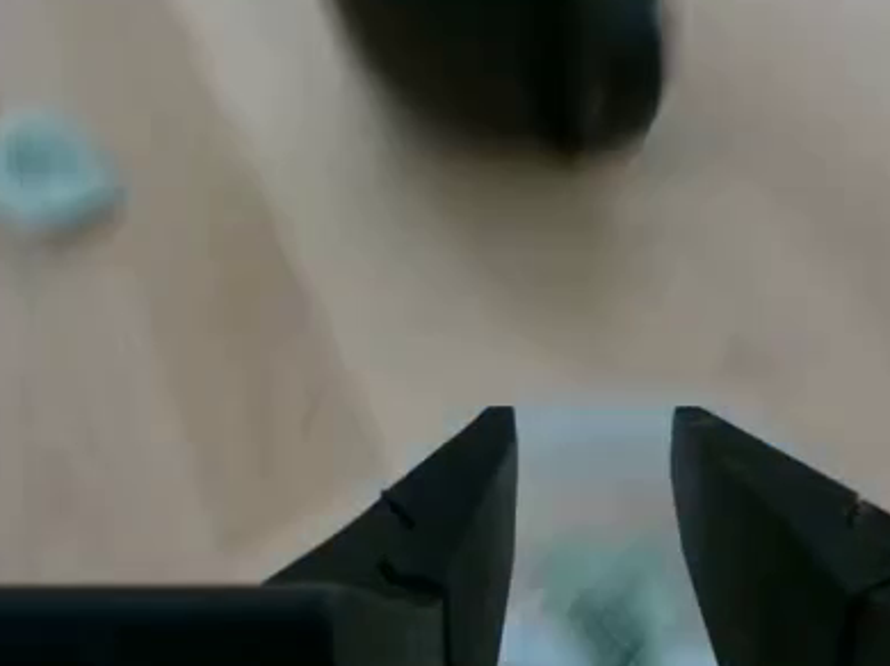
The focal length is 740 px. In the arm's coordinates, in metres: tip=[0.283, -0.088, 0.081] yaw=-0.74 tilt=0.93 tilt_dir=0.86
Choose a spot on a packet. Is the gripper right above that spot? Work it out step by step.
Packet: at (599, 607)
Spot straight below the gripper: (575, 576)
Offset right in the image ≈ 0.006 m
Offset up in the image ≈ -0.008 m
Image right, in the arm's axes = (cos(yaw), sin(yaw)) = (cos(-0.74), sin(-0.74)) = (0.738, -0.674)
Image up, in the arm's axes = (-sin(yaw), cos(yaw)) = (0.674, 0.738)
Move = offset right × image right + offset up × image up = 0.006 × (0.738, -0.674) + (-0.008) × (0.674, 0.738) = (-0.001, -0.010) m
Goal = tip + move = (0.283, -0.088) + (-0.001, -0.010) = (0.282, -0.098) m
Length of the move = √((-0.001)² + (-0.010)²) = 0.010 m
Lined up (within 0.02 m)? 0.010 < 0.02, so yes
